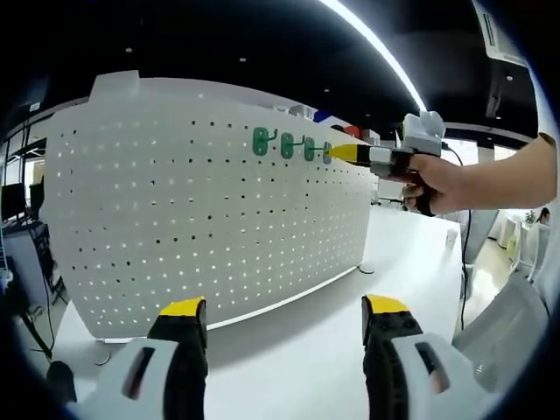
Input: What is the depth value of the surface at [389, 235]?
Output: About 33.7 inches from the camera.
Input: Out of the surface at [200, 108] and the surface at [344, 311], which is closer in?
Output: The surface at [200, 108] is in front.
Input: I'd like the distance from the camera to the surface at [220, 80].
Output: 86.6 inches from the camera.
Input: Camera distance of the surface at [160, 249]?
Output: Roughly 8.2 inches.
Input: Pick the nearer of the surface at [290, 222] and the surface at [338, 116].
Output: Pretty sure it's the surface at [290, 222].
